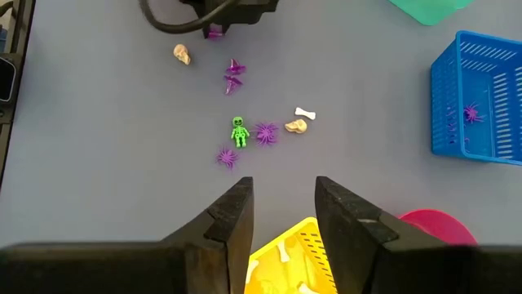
Question: Which direction, left or right in the image, do you nudge the bone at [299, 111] to move it farther from the skull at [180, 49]?
Answer: right

Question: Trading the positions of the skull and the bone, which of them, the bone or the skull, moves to the right?
Answer: the skull

Question: If a gradient fades the image to black at its top edge, which of the green skeleton or the skull would be dimmed more?
Answer: the skull

Question: Reading the picture as a north-up map, is the bone further north than the skull?
Answer: no

